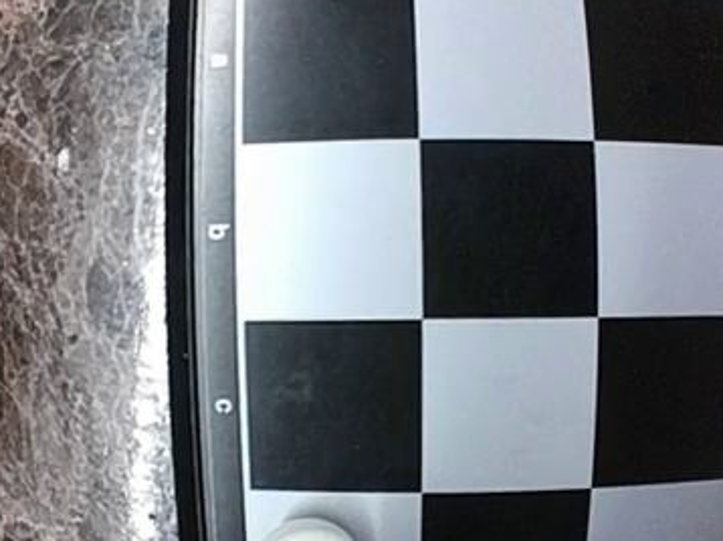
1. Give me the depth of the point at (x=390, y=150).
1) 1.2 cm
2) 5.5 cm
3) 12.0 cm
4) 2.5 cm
3) 12.0 cm
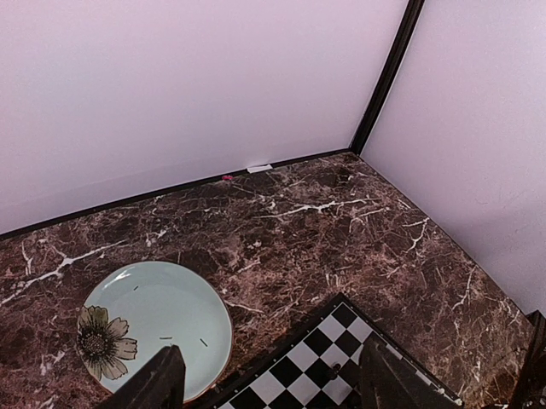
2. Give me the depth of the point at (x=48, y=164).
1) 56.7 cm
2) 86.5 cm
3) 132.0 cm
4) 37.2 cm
4) 37.2 cm
